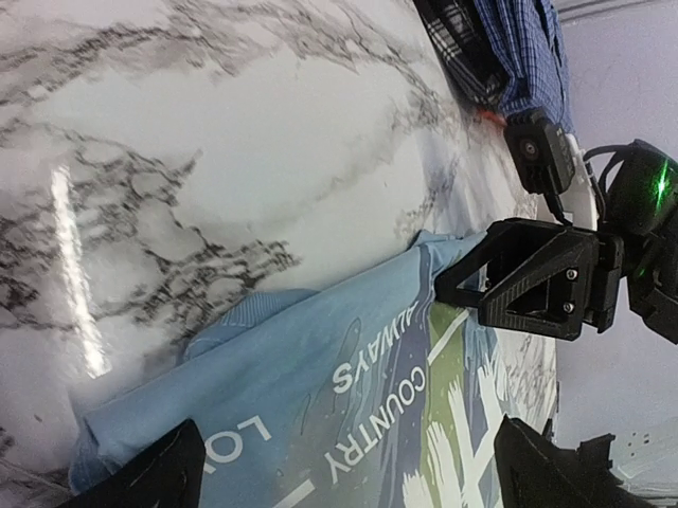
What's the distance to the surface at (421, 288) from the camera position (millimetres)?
197
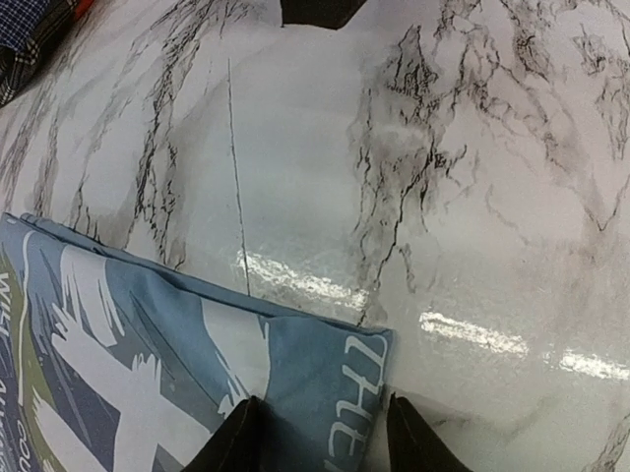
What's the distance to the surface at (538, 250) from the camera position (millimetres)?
95
